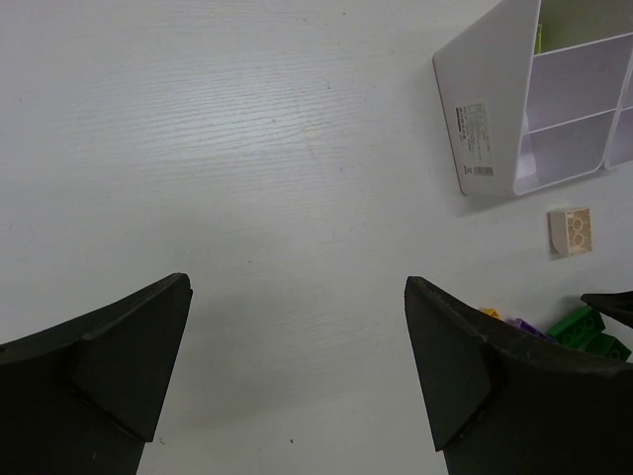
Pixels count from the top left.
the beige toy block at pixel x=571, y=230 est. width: 3.9 cm
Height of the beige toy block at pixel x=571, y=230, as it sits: 2.3 cm
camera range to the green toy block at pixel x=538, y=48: 34.8 cm
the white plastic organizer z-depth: 34.8 cm
